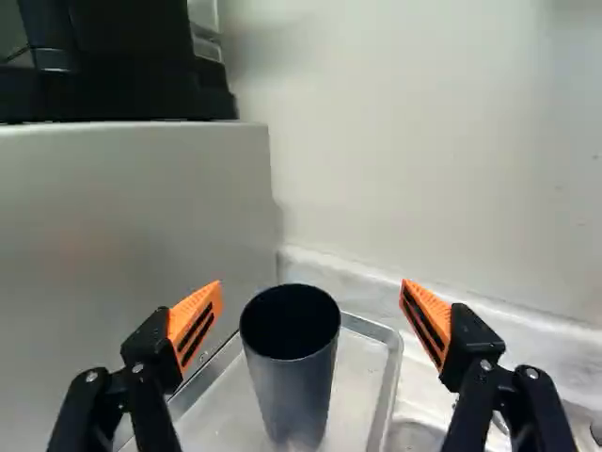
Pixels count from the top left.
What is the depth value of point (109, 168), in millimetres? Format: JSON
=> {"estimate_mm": 168}
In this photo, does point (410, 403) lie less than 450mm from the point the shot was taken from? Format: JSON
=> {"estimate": true}
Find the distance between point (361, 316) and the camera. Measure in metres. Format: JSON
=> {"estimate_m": 0.385}
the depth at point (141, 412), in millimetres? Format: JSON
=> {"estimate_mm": 85}
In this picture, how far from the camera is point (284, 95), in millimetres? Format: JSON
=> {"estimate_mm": 362}
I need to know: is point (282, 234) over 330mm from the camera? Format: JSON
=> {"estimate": true}
